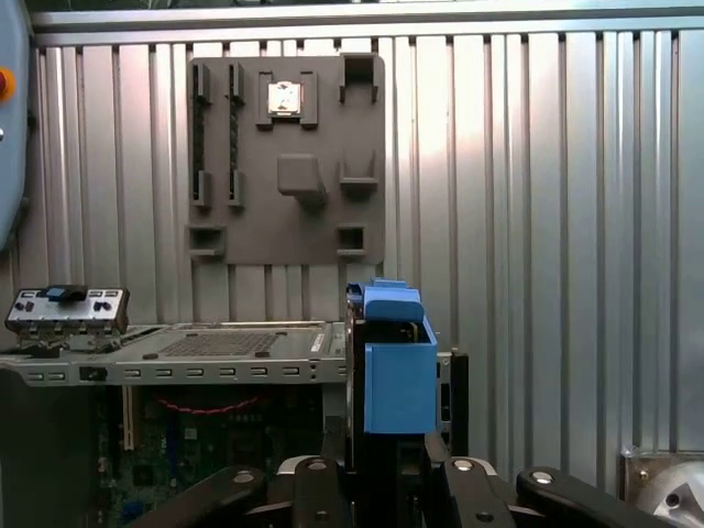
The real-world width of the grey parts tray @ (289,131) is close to 19.9 centimetres.
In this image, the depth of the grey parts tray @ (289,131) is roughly 45.6 centimetres.
